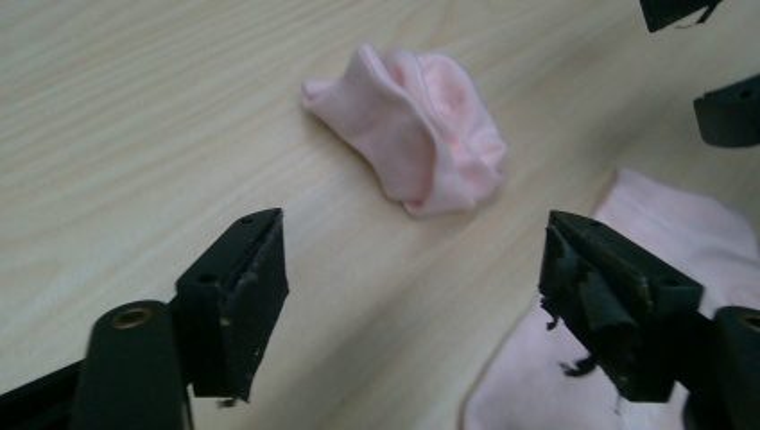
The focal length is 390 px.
open gripper how much for the crumpled sock at column 422, row 126 in cm? Number only.
8.2

depth check: the flat sock at column 682, row 233 vs the crumpled sock at column 422, row 126, which is farther
flat sock

